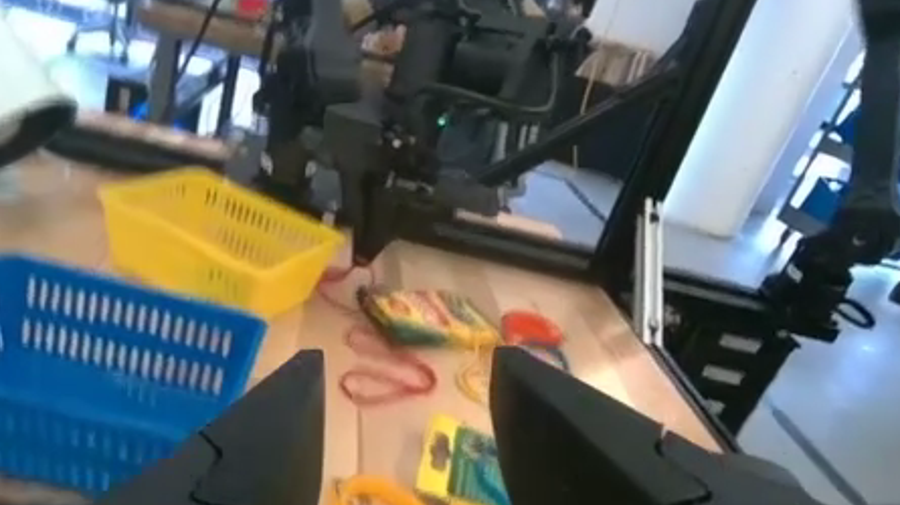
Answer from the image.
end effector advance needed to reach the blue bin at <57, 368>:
8.9 in
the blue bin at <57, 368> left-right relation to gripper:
left
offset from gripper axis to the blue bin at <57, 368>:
left by 7.0 in; down by 4.9 in
